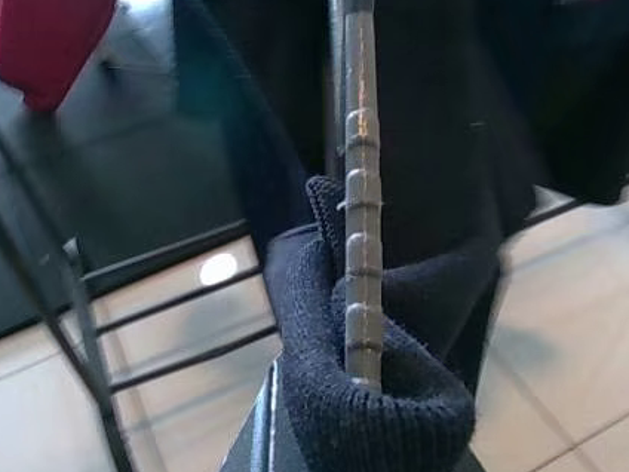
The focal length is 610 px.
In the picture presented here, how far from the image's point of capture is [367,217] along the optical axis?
0.269 ft

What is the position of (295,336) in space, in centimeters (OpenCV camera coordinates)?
(-0.2, 1.2, 7.3)

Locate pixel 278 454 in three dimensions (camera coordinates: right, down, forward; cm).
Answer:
(-0.4, 2.6, 6.9)

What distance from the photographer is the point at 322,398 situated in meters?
0.063

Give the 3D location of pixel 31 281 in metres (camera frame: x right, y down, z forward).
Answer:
(-0.281, 0.045, 0.592)

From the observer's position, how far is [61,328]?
0.677 m

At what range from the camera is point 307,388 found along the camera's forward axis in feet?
0.213

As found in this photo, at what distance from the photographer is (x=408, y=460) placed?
6.0cm

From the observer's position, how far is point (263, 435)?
0.236ft

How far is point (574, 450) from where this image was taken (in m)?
0.900

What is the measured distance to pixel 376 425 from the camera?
6.0 cm

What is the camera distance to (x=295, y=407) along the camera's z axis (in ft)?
0.216
